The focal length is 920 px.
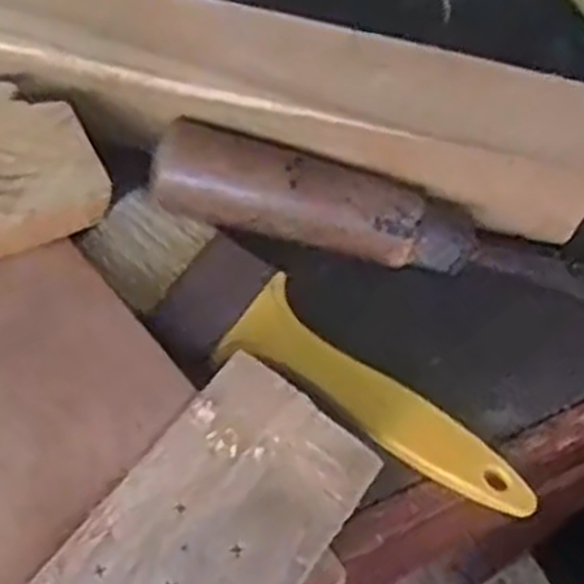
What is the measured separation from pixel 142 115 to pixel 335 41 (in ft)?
0.25

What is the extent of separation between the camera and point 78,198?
306mm

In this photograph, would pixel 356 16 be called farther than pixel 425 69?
Yes

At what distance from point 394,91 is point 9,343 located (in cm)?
16.0

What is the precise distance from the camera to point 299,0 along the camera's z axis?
45.3 cm

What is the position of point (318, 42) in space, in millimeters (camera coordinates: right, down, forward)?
(10, -93, 342)

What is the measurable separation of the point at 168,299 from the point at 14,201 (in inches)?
2.48

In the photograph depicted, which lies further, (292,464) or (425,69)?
(425,69)

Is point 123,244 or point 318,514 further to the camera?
point 123,244

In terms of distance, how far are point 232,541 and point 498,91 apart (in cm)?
18.3

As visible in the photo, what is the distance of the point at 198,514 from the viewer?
270 mm

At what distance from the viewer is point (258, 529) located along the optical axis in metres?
0.27

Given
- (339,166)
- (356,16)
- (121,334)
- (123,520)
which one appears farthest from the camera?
(356,16)

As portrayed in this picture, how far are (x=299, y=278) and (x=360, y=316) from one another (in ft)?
0.09

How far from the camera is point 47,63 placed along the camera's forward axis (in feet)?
1.07

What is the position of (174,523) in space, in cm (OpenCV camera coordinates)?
(-3.5, 6.8, 26.8)

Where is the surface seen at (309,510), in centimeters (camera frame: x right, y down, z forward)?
(0.5, 6.5, 27.4)

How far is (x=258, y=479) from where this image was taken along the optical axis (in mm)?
278

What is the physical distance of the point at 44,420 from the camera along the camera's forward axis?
0.932ft

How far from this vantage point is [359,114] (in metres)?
0.33

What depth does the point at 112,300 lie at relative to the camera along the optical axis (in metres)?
0.31

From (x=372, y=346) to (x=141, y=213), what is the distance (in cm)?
9.9

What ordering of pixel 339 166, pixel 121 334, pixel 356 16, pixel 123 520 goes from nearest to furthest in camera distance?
1. pixel 123 520
2. pixel 121 334
3. pixel 339 166
4. pixel 356 16
